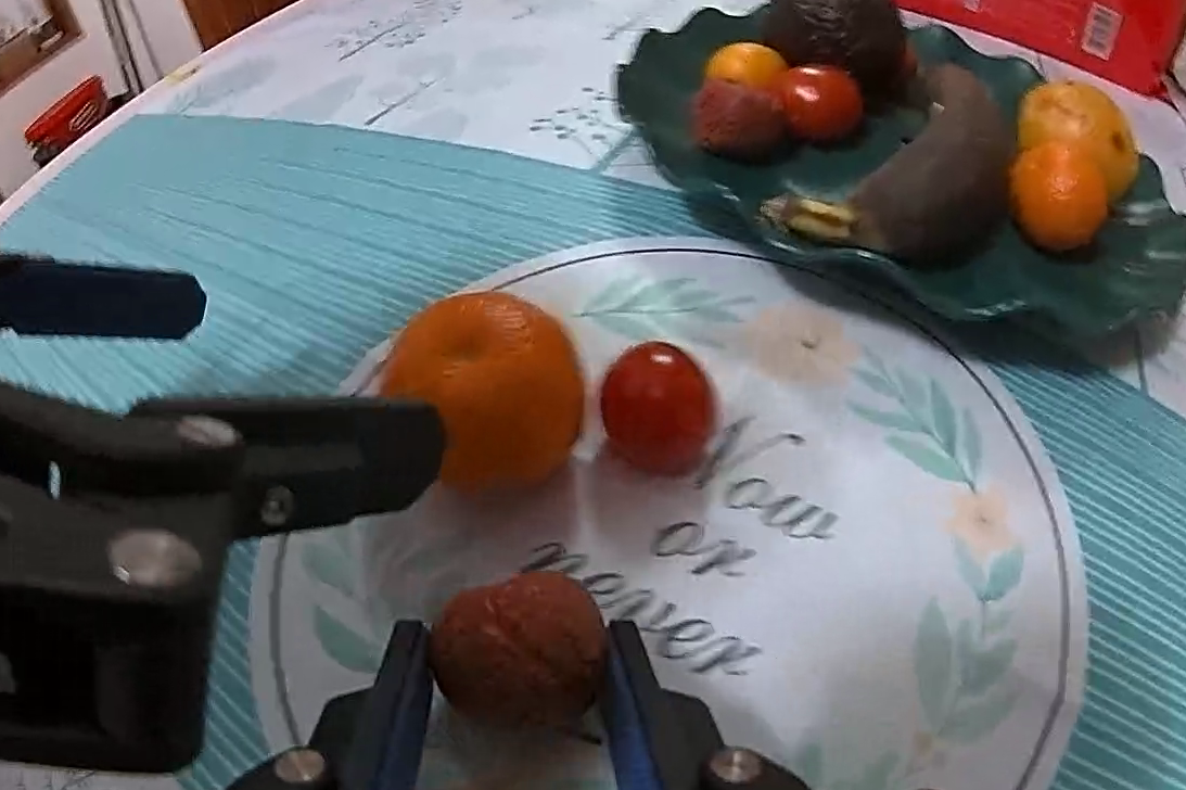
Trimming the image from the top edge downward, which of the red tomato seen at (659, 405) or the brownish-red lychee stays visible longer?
The brownish-red lychee.
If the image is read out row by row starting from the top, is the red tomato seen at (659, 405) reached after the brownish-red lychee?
No.
